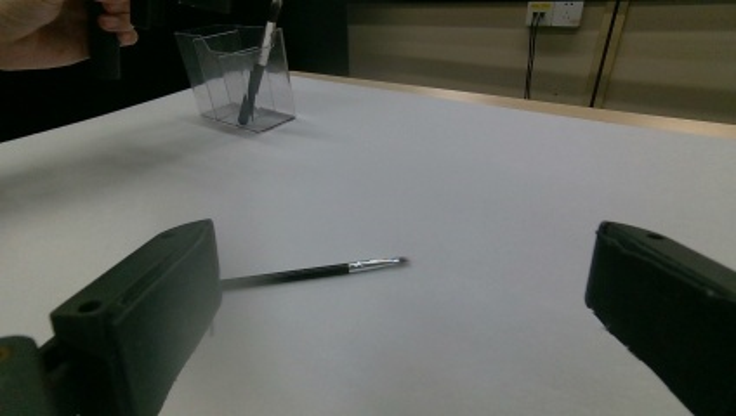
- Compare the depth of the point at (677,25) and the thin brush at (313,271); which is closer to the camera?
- The thin brush at (313,271)
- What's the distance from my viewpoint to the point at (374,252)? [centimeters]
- Approximately 23.8 centimeters
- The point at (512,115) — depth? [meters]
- Approximately 0.412 meters
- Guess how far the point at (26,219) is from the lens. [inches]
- Approximately 11.9 inches
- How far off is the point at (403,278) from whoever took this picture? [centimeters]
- Approximately 21.6 centimeters
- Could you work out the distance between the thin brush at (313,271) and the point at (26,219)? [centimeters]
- Approximately 25.6 centimeters
